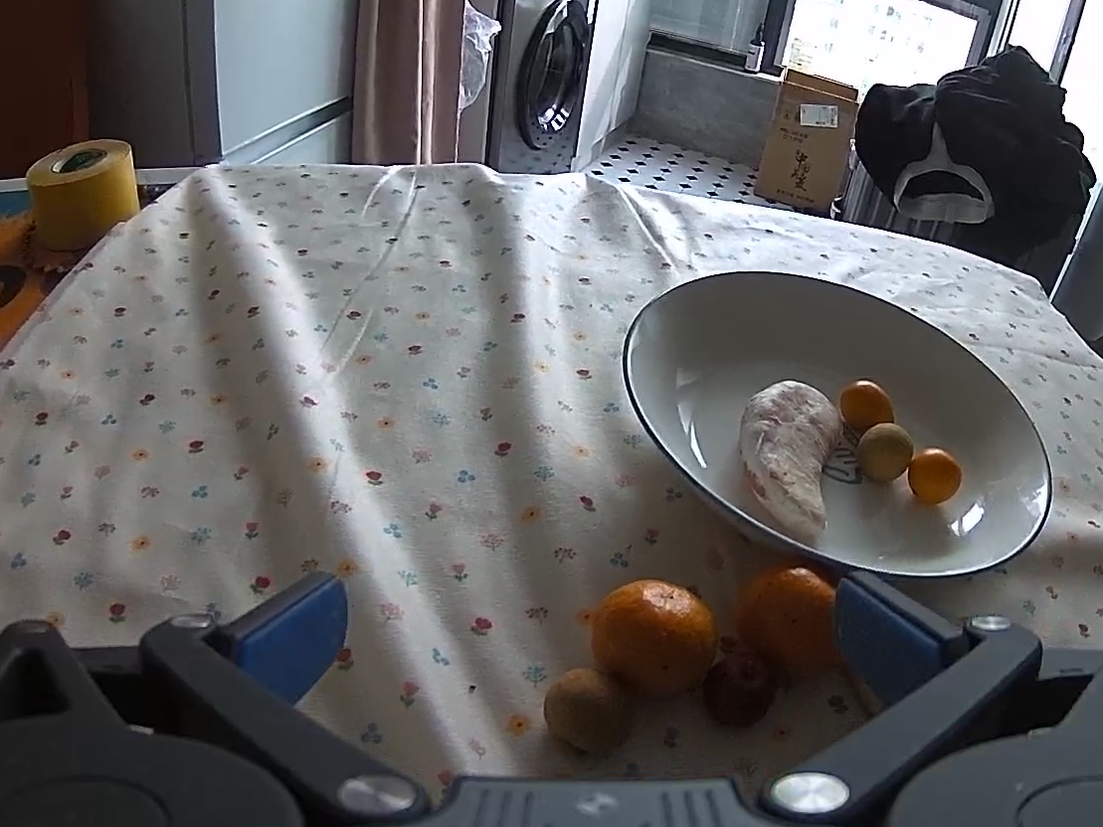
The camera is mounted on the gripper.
The span of the small orange fruit at <654, 638> from edge to edge is 0.040 m.
Of the small orange fruit at <654, 638> and the white plate at <721, 337>, the lower depth value goes to the small orange fruit.
A straight line from the brown fruit at <589, 710> to the yellow tape roll at <86, 185> would be 0.437 m long.
Checking the yellow tape roll at <86, 185> against the brown fruit at <589, 710>, the one with less depth is the brown fruit.
